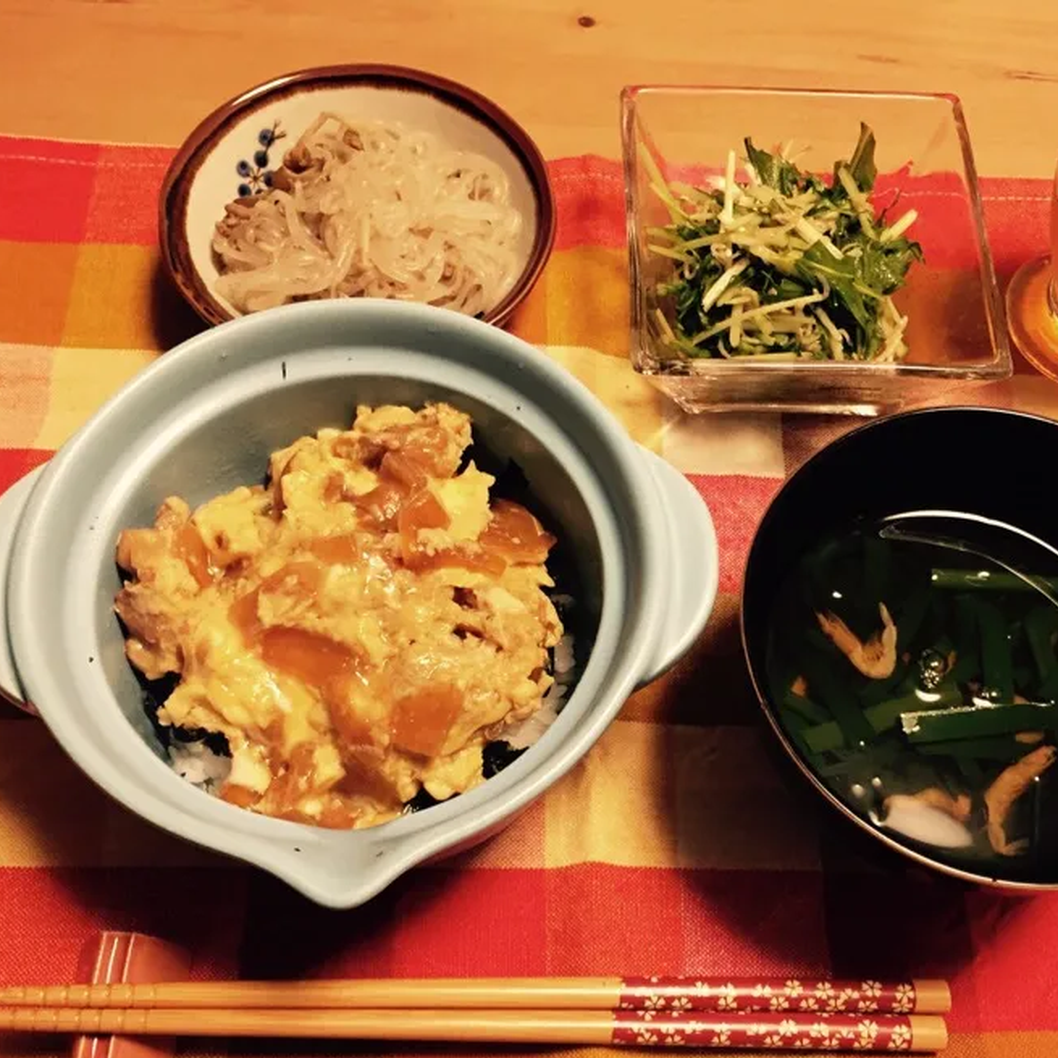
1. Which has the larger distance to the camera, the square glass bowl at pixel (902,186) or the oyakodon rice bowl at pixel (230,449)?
I'd go with the square glass bowl.
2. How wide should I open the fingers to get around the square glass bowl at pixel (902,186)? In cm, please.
The square glass bowl at pixel (902,186): about 10.0cm.
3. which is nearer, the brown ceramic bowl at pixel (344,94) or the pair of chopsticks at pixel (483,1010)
The pair of chopsticks.
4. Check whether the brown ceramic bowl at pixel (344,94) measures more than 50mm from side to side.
yep
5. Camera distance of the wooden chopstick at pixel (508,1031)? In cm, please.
Roughly 31.5cm from the viewpoint.
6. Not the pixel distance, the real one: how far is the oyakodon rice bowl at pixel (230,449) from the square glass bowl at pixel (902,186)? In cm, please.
roughly 21.2cm
